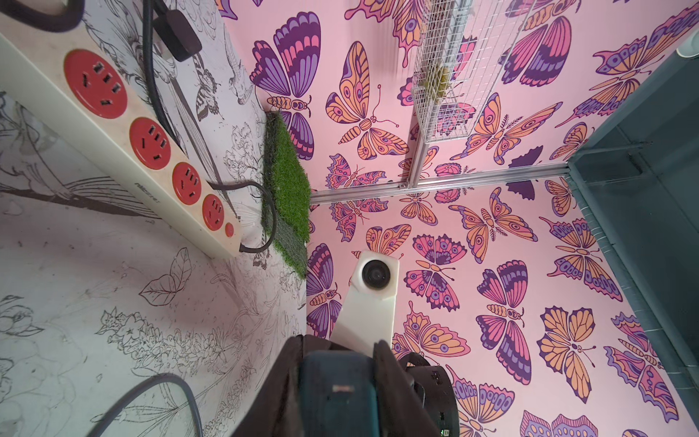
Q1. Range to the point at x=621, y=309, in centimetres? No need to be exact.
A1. ~67 centimetres

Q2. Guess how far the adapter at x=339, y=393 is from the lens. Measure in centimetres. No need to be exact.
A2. ~7 centimetres

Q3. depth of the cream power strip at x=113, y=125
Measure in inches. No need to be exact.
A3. ~6 inches

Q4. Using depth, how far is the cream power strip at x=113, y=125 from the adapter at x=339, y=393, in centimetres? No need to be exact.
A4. ~20 centimetres

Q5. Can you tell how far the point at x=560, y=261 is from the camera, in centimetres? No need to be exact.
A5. ~74 centimetres

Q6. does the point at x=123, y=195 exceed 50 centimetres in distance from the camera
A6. no

